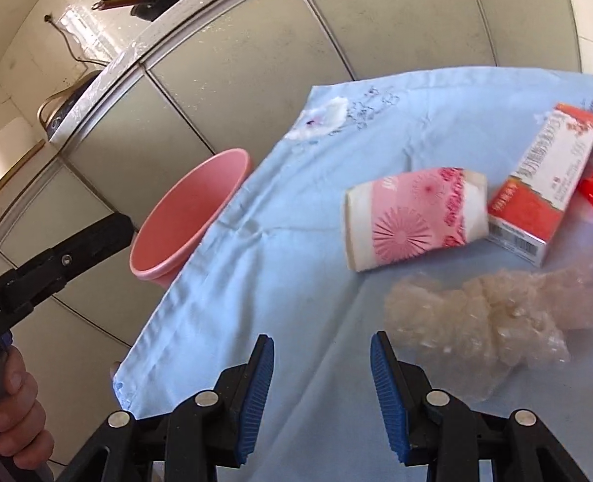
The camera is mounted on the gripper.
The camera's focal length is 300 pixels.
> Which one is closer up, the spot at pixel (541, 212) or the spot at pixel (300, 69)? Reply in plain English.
The spot at pixel (541, 212) is closer to the camera.
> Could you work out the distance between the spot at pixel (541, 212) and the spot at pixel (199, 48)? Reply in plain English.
About 28.0 inches, straight-line.
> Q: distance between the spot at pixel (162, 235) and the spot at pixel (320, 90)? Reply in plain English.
It comes to 12.8 inches.
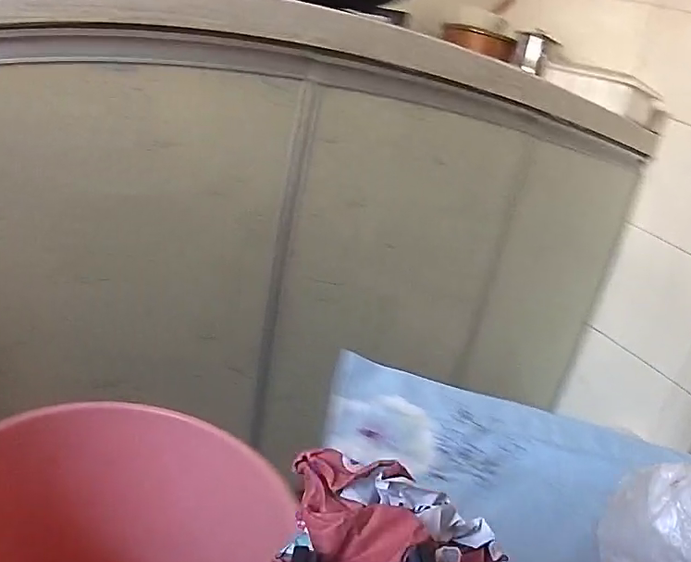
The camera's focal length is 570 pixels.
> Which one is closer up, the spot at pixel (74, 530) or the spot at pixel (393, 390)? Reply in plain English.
The spot at pixel (74, 530) is closer to the camera.
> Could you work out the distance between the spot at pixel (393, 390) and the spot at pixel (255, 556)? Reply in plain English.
About 6.7 inches, straight-line.
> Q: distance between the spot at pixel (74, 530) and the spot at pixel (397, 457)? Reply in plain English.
It comes to 9.3 inches.
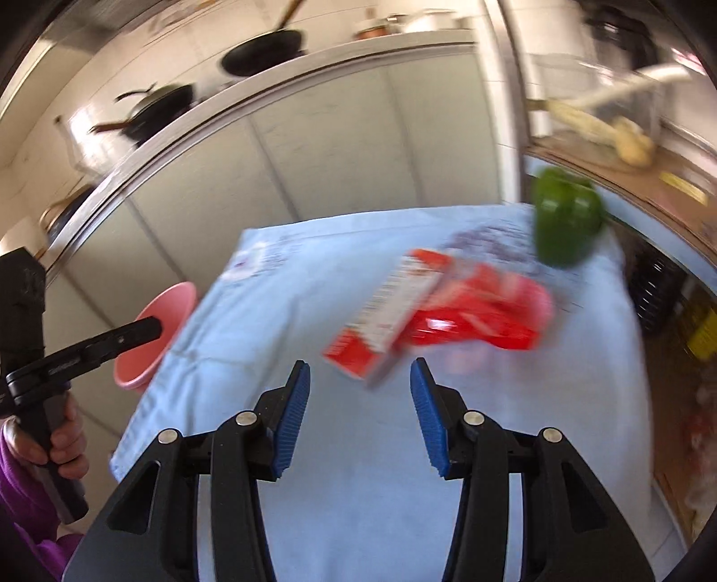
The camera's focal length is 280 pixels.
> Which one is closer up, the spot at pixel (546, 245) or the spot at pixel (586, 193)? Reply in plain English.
The spot at pixel (586, 193) is closer to the camera.
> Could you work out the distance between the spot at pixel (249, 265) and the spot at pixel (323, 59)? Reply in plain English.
About 22.3 inches, straight-line.
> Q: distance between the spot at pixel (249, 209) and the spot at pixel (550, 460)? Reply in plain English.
It comes to 31.0 inches.
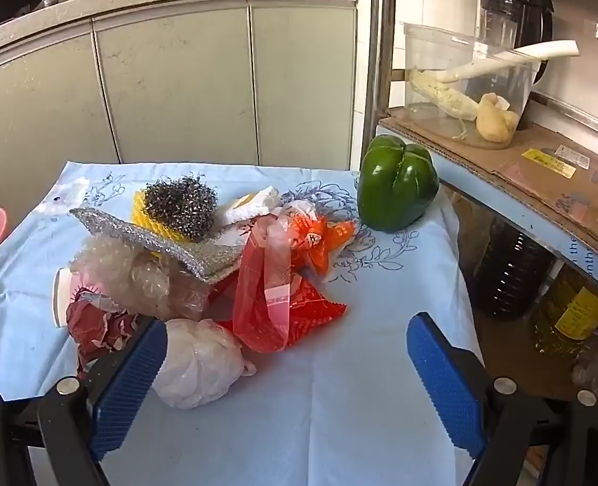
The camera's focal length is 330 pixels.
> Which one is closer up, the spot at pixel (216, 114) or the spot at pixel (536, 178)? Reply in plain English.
The spot at pixel (536, 178) is closer to the camera.
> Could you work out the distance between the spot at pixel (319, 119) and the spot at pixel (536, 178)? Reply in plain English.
About 30.7 inches, straight-line.
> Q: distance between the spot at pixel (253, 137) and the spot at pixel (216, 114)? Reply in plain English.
It comes to 5.5 inches.
